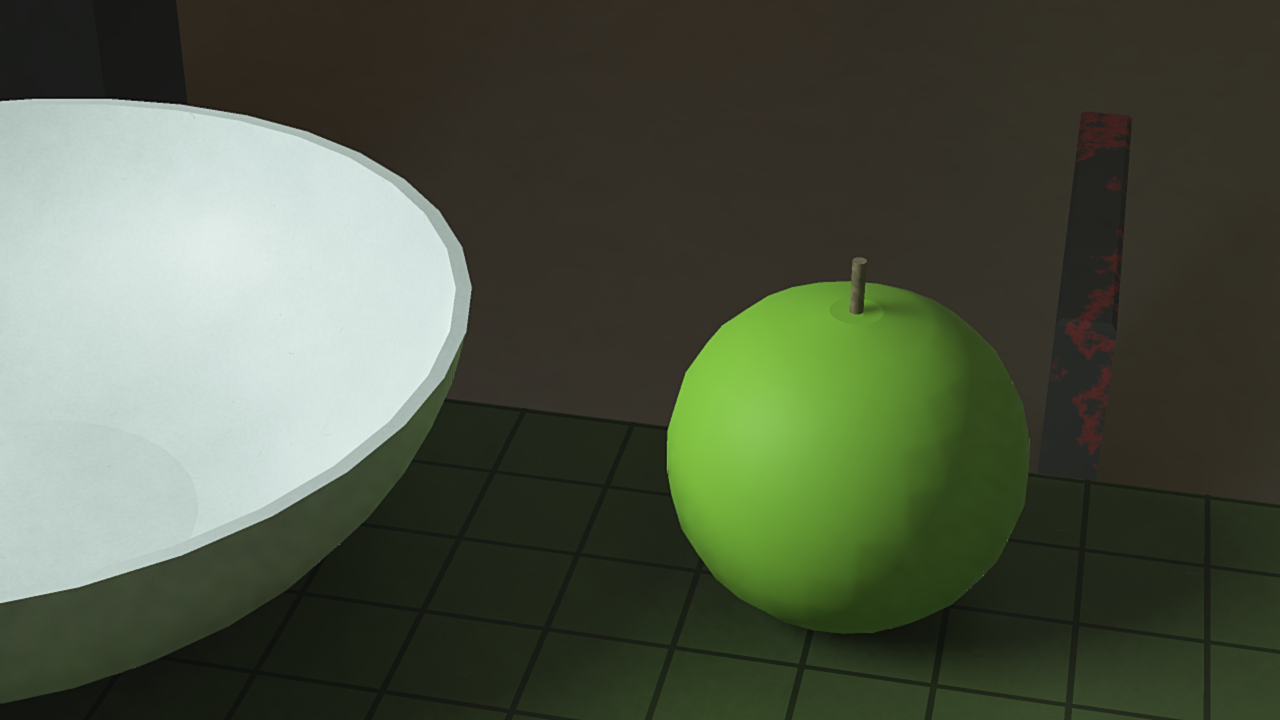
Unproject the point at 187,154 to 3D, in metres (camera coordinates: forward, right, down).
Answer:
(0.478, -0.100, -0.045)

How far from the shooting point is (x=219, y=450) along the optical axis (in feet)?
1.467

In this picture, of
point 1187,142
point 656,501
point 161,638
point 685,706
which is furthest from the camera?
point 1187,142

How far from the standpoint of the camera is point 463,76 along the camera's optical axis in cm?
259.9

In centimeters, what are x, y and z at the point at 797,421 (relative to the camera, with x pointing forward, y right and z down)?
(37.1, 2.7, 1.1)

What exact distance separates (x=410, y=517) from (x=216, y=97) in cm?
218.2

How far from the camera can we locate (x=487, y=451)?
1.497 ft

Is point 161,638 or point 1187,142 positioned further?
point 1187,142

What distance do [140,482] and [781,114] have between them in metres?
2.112

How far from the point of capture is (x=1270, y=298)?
2.146 metres

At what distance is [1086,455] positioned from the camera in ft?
5.072

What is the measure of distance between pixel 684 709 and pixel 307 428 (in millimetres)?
106

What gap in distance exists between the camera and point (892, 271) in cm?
218.9

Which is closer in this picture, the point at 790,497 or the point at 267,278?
the point at 790,497

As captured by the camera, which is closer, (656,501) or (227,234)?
(656,501)

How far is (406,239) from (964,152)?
203.9cm

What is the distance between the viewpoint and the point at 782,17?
2.764 metres

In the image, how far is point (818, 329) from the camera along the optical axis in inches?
14.99

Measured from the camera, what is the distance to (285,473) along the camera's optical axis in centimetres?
43.4

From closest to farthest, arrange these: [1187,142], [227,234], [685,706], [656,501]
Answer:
[685,706], [656,501], [227,234], [1187,142]

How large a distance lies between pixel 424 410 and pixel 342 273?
0.089 m

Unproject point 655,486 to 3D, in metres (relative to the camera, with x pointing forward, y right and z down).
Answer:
(0.446, 0.003, 0.026)

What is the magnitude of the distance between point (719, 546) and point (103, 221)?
0.582ft
